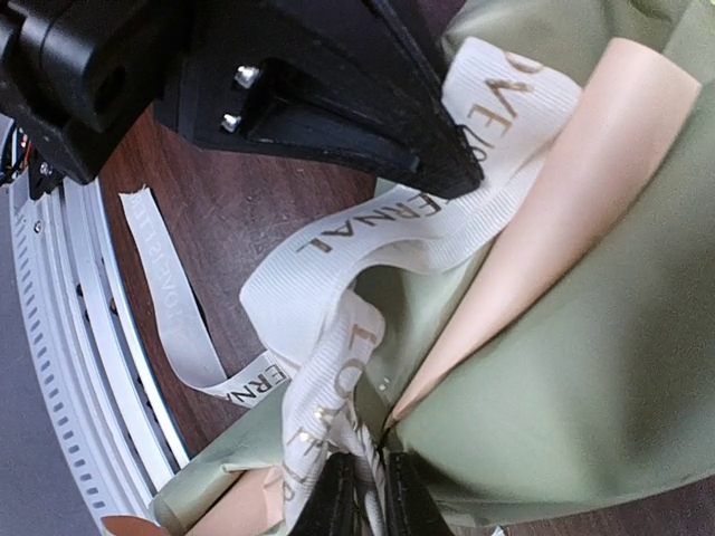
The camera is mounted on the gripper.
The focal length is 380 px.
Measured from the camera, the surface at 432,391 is 0.09 m away.
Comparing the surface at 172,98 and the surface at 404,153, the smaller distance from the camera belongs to the surface at 172,98.
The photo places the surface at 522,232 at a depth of 0.07 m.
